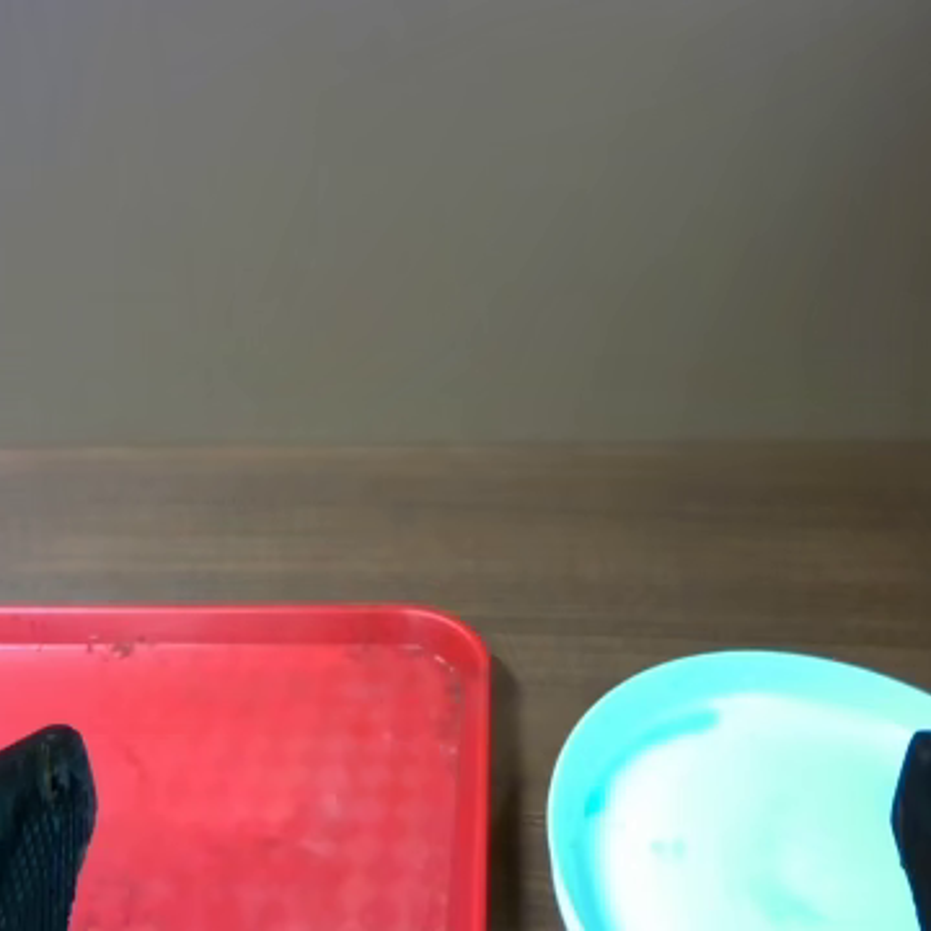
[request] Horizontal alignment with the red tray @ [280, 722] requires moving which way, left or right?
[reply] left
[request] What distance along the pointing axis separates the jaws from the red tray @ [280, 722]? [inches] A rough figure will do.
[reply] 8 in
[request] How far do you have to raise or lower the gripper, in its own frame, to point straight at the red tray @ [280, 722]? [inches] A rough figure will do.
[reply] 7 in down
